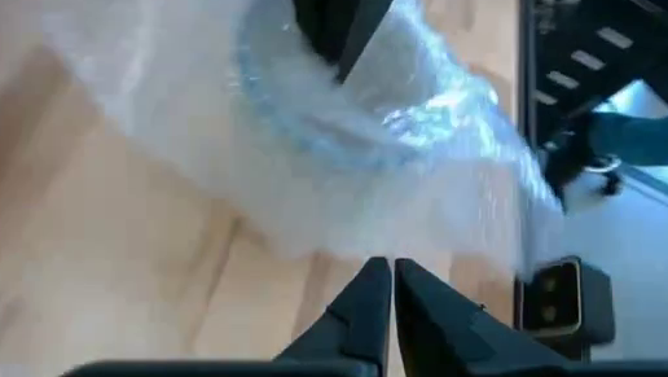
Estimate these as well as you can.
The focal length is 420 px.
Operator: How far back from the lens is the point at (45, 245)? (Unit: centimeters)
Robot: Around 19.6 cm.
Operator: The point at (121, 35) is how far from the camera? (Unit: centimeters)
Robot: Around 25.5 cm.
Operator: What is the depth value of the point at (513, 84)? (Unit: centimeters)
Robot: Around 36.0 cm.
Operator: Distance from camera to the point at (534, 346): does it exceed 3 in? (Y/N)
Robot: N.
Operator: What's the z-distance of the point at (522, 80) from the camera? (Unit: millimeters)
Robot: Around 367 mm.
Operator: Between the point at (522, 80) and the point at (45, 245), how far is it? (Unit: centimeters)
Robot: Around 36.5 cm.
